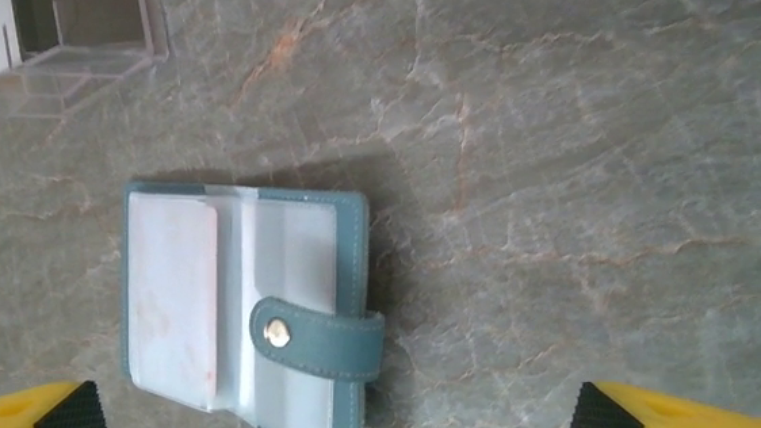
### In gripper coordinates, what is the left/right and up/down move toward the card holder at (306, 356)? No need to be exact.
1 cm left, 5 cm down

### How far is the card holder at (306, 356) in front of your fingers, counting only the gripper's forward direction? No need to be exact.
Approximately 6 cm

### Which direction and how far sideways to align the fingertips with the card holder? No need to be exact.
1 cm left

